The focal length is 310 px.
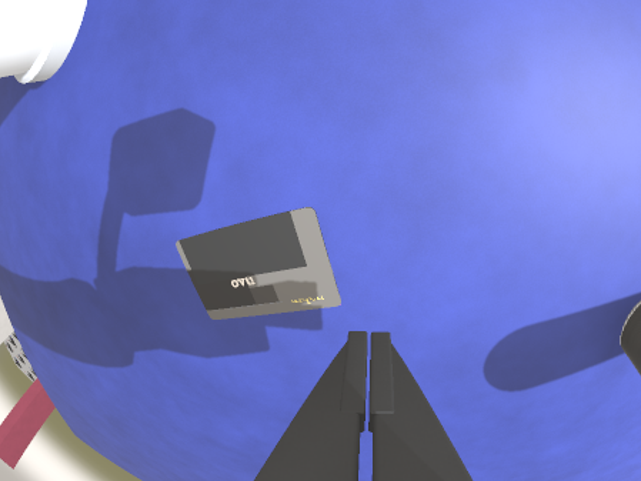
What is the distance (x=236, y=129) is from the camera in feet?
0.43

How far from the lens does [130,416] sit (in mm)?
295

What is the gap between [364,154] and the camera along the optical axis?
12.5cm

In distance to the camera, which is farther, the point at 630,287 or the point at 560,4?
the point at 630,287

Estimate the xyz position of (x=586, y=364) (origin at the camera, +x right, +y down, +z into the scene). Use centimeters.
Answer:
(17.4, 7.9, 13.6)

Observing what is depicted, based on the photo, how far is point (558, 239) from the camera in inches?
4.55

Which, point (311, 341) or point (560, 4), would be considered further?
point (311, 341)

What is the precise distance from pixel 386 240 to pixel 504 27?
0.361 ft

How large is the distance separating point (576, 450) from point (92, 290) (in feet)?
1.54

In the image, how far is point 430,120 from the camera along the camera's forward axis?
0.11 metres

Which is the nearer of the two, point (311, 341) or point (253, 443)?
point (311, 341)

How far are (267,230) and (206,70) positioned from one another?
3.30 inches

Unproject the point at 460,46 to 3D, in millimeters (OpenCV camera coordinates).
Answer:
(51, -80, 98)

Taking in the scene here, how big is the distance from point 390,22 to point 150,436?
1.543ft

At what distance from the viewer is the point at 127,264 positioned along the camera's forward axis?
0.597 ft

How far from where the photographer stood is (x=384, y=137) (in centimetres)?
12.0

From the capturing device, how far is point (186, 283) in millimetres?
175
